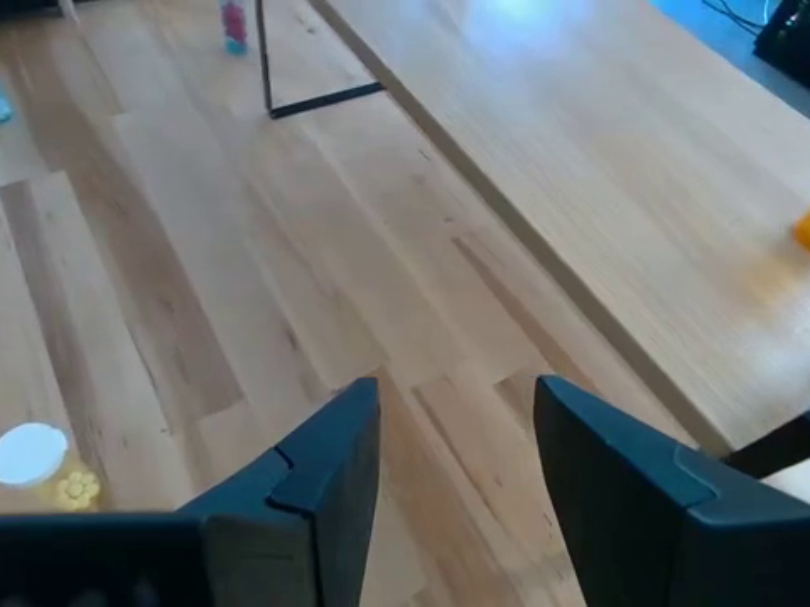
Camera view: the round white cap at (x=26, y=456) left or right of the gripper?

Going by the photo, left.

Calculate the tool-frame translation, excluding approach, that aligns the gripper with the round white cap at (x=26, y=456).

Go 172 mm to the left and 82 mm down.

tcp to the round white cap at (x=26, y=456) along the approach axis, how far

92 mm more.

